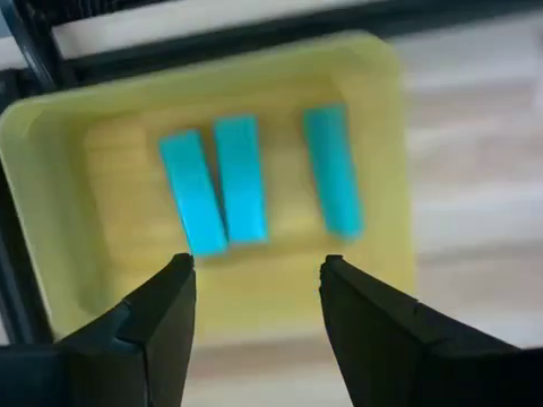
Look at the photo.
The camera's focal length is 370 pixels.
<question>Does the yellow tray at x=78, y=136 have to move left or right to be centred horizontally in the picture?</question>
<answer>Right</answer>
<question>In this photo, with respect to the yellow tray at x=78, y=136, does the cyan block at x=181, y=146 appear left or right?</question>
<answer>Right</answer>
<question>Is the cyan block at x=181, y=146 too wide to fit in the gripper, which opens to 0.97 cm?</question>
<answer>Yes</answer>
